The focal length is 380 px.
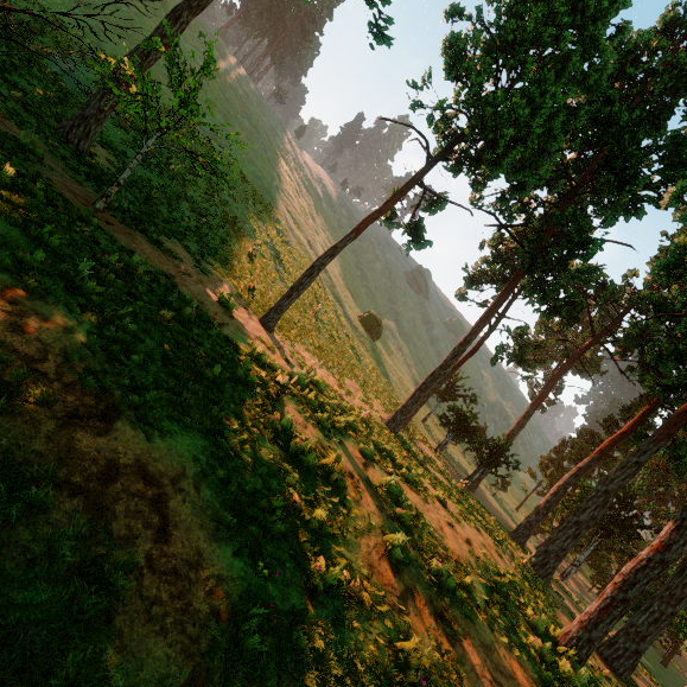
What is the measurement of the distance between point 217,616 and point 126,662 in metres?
1.00

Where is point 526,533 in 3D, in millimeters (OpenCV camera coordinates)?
(11662, 12176, 24448)

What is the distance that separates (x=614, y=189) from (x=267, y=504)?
22239 mm

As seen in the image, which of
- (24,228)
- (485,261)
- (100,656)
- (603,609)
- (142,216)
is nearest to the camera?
(100,656)

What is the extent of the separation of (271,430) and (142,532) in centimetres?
383

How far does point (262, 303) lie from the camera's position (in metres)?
21.5

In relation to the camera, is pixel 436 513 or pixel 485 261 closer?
pixel 436 513

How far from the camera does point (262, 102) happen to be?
250 ft

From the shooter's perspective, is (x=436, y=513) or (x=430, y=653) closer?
(x=430, y=653)

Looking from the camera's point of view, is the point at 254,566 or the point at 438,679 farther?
the point at 438,679

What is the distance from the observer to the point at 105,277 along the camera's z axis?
21.8ft

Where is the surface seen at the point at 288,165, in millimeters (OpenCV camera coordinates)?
(-10176, -32821, 70438)

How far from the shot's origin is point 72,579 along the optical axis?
3085 mm

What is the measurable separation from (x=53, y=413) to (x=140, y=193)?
15708 millimetres

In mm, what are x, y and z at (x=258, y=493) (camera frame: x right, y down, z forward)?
(-1315, 2296, 5748)

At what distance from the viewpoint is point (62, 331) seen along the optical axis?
501 centimetres

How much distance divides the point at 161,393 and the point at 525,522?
26.3m

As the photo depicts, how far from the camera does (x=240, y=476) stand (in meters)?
5.63

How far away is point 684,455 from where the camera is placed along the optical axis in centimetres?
2493

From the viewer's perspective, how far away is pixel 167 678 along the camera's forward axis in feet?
10.2

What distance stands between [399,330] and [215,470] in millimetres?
73664

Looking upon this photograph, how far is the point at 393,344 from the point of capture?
69.9m

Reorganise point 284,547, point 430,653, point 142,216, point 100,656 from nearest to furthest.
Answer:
point 100,656 → point 284,547 → point 430,653 → point 142,216
